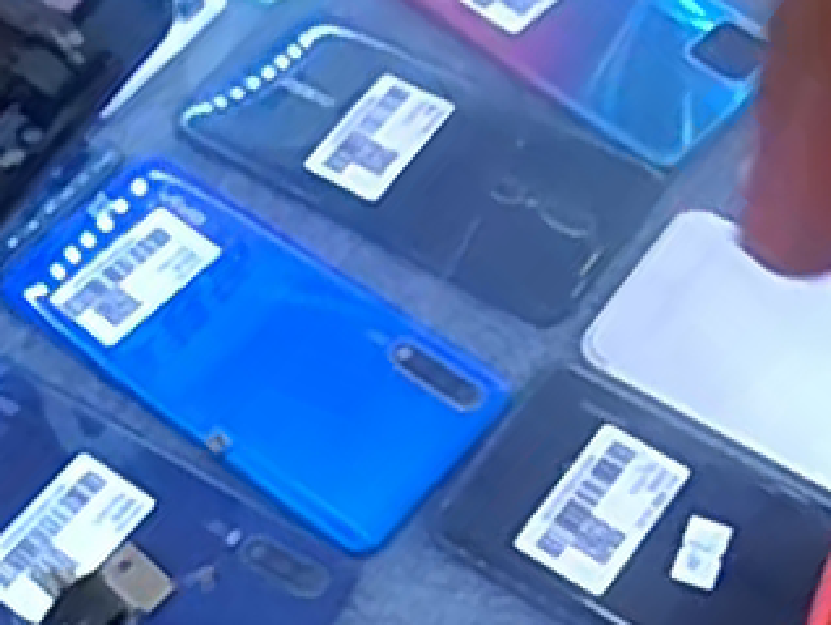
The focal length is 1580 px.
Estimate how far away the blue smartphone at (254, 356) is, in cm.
50.4
